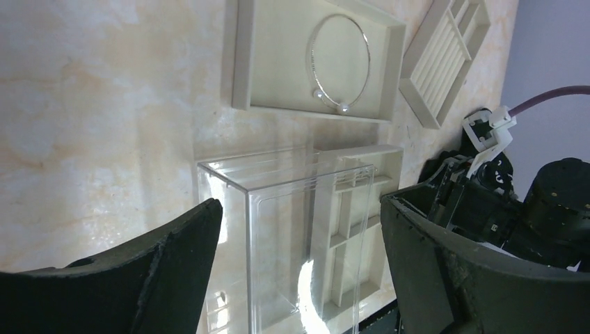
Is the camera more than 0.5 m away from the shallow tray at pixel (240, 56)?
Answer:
No
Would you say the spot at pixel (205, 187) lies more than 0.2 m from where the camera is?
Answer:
Yes
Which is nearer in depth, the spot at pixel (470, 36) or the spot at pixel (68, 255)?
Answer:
Going with the spot at pixel (68, 255).
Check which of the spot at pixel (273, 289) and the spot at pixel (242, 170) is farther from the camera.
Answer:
The spot at pixel (273, 289), I'd say.
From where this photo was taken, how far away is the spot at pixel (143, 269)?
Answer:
0.076 m from the camera.
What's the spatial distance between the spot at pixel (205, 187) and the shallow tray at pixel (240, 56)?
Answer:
About 0.131 m, straight-line.
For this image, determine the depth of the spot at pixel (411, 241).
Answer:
0.107 m, roughly.
